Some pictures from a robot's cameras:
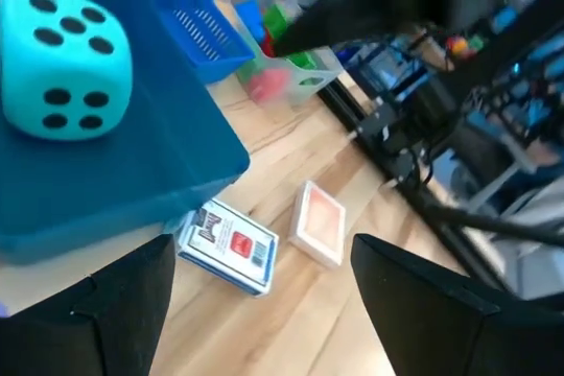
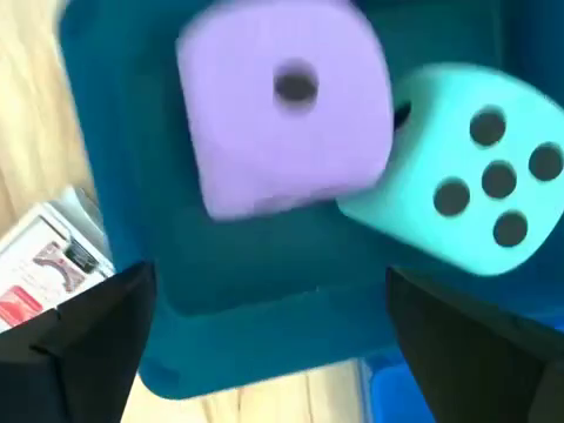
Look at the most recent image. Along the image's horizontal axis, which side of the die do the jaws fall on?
Left

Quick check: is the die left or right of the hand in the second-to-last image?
Left

